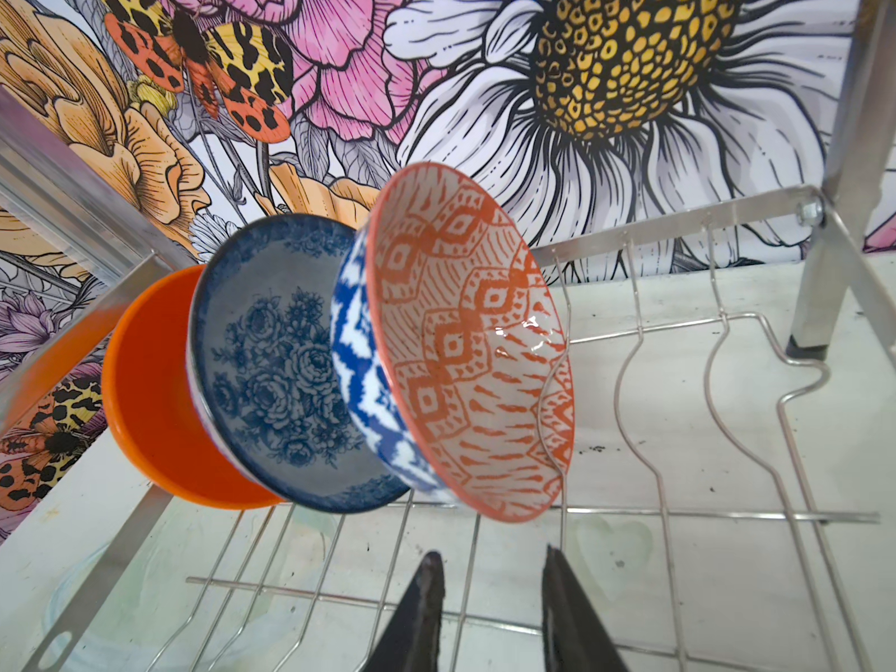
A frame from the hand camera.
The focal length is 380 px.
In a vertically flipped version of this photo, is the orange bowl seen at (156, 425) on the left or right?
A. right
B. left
B
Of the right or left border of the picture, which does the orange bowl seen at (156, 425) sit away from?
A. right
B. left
A
